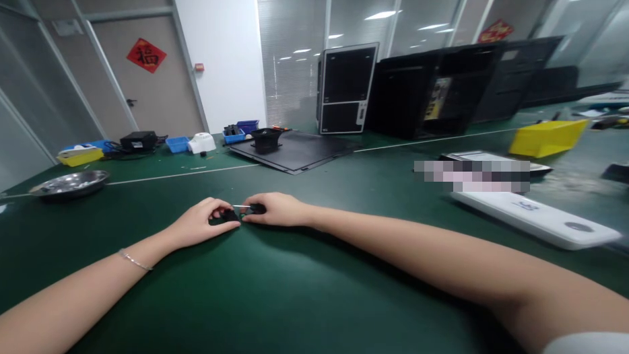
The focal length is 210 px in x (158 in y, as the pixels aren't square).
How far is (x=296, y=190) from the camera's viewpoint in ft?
1.699

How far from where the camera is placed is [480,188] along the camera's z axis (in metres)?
0.587

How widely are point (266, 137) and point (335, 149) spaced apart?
251mm

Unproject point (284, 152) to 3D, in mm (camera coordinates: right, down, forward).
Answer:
(-104, -117, 755)

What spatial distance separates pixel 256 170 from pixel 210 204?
0.267m

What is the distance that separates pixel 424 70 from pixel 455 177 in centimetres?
45.7

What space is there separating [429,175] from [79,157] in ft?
4.028

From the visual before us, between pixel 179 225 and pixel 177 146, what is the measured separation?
0.685 meters

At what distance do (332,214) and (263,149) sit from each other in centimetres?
50.6

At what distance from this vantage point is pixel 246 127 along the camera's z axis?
96.6 cm

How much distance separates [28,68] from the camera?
1.314 metres

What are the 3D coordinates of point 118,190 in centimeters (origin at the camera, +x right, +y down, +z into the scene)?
(-54.6, 5.6, 46.8)

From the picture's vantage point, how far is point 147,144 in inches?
32.07

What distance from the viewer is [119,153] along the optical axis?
2.458ft

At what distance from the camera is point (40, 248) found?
16.54 inches

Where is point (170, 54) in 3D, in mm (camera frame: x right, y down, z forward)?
(-1666, -1970, 2077)

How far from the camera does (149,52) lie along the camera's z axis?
1.956 meters

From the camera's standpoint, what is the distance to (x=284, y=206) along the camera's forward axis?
35.0 centimetres
